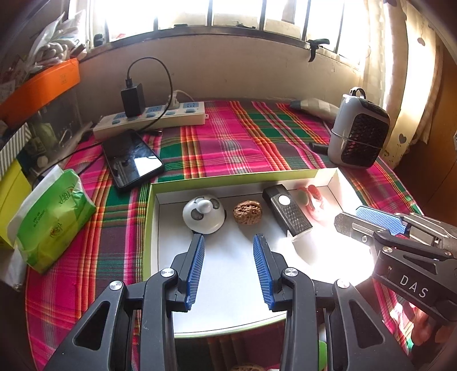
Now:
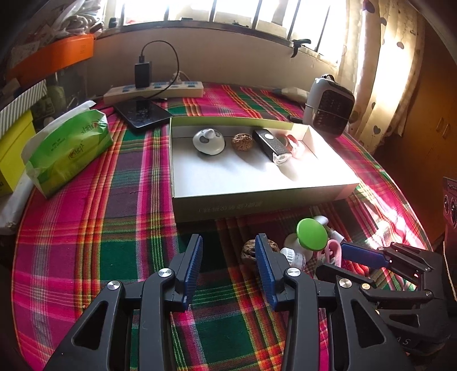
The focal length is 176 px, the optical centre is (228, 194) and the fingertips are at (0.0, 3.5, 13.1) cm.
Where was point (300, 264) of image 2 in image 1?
out of view
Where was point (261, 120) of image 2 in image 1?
[275, 170]
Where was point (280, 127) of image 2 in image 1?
[300, 176]
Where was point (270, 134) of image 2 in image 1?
[286, 196]
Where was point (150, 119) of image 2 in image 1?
[136, 172]
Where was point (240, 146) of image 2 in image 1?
[243, 222]
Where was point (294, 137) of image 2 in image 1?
[316, 189]
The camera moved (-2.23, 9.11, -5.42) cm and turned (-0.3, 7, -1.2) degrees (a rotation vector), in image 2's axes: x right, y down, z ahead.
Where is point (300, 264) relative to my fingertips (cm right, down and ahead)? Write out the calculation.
Same point in image 1: out of view, so can't triangulate
Depth ≈ 12.3 cm
Right of the camera ≈ 5.8 cm
Down from the camera ≈ 5.5 cm
From the fingertips = (right, down, depth) - fingertips = (5.8, 5.5, 12.3) - (0.0, 3.5, 13.1) = (5.8, 2.0, -0.8) cm
Between the fingers? no
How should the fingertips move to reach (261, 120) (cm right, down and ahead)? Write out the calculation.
Same point in image 1: (275, 170)
Lens distortion: too large to triangulate
Depth ≈ 25.4 cm
Right of the camera ≈ 5.2 cm
Down from the camera ≈ -11.5 cm
From the fingertips = (right, down, depth) - fingertips = (5.2, -11.5, 25.4) - (0.0, 3.5, 13.1) = (5.2, -15.0, 12.3) cm
Between the fingers? no
